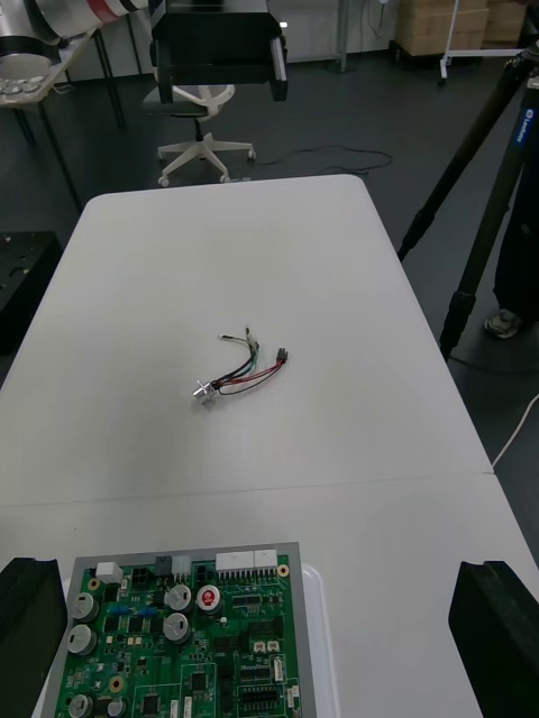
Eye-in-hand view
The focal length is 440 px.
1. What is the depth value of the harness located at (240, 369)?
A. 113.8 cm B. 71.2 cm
B. 71.2 cm
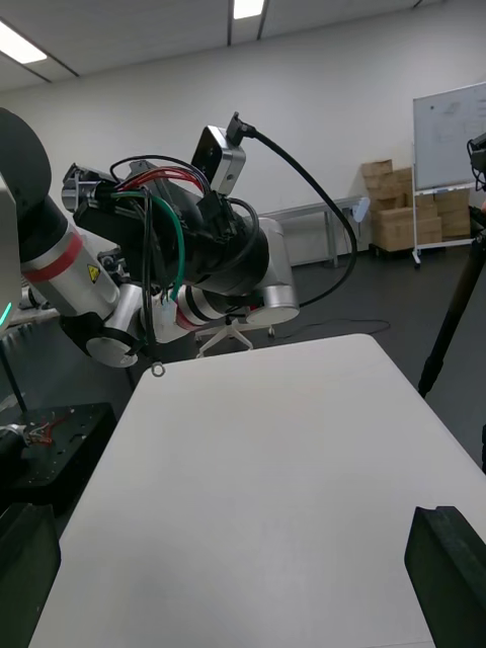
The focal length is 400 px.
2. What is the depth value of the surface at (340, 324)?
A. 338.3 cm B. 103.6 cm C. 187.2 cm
A. 338.3 cm
